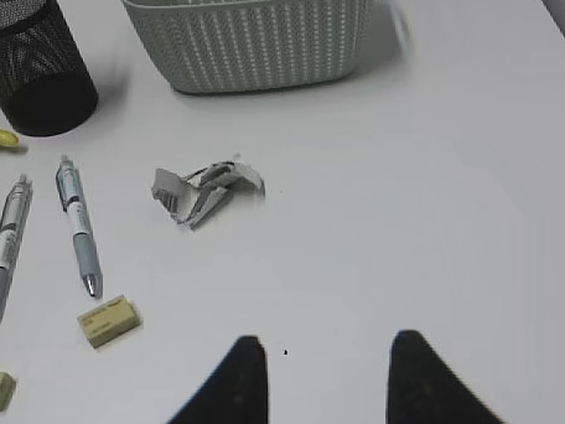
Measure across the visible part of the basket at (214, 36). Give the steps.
Physical size ≈ 17.7 cm
Edge pixels: (139, 37), (363, 37)
Size in pixels = 363 - 139 = 224 px
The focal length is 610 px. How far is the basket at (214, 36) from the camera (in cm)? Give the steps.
Depth = focal length · physical size / size in pixels = 610 · 17.7 / 224 = 48.2 cm
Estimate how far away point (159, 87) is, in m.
0.534
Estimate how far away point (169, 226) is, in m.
0.438
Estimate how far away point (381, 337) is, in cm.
37.7
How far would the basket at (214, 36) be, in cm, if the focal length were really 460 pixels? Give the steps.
Depth = focal length · physical size / size in pixels = 460 · 17.7 / 224 = 36.3 cm
